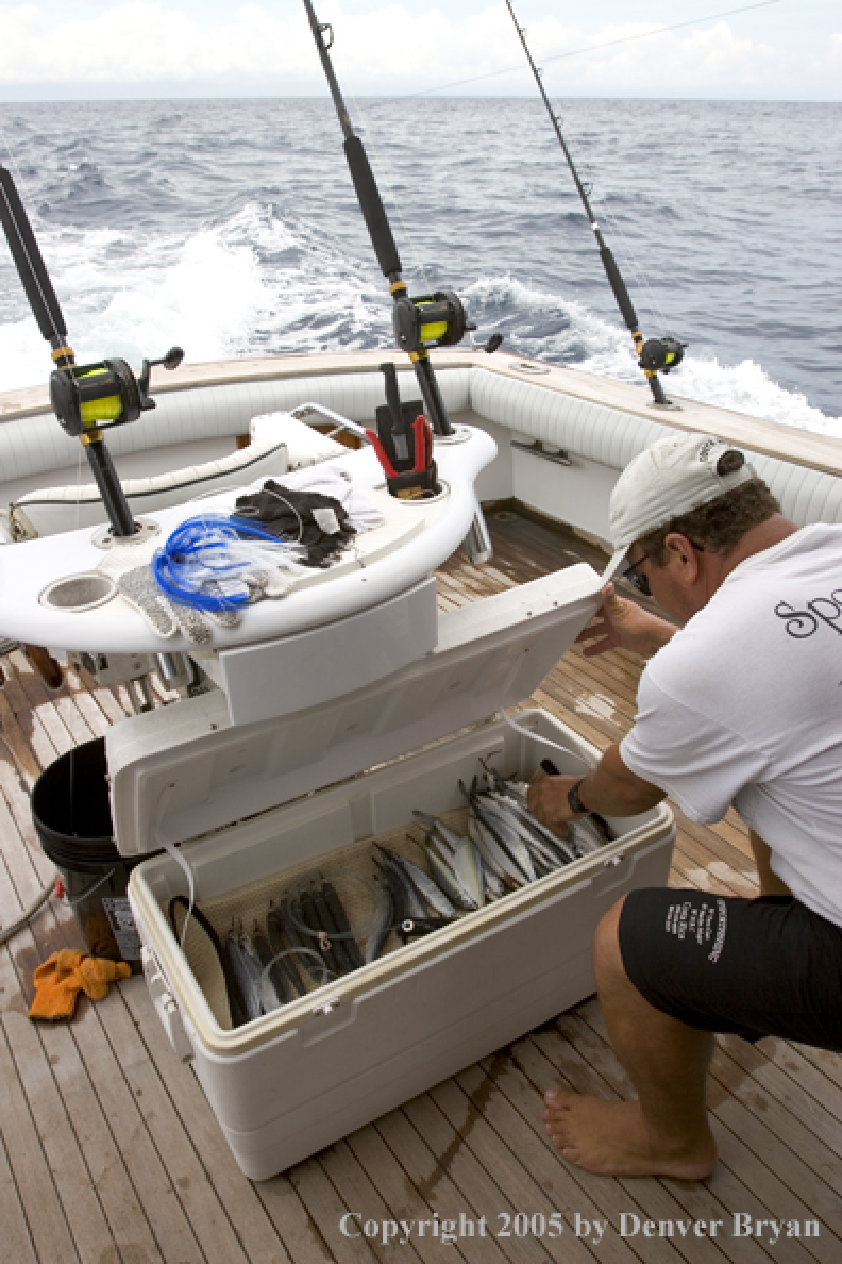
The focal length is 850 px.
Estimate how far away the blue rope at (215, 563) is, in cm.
134.8
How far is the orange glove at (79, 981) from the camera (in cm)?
190.2
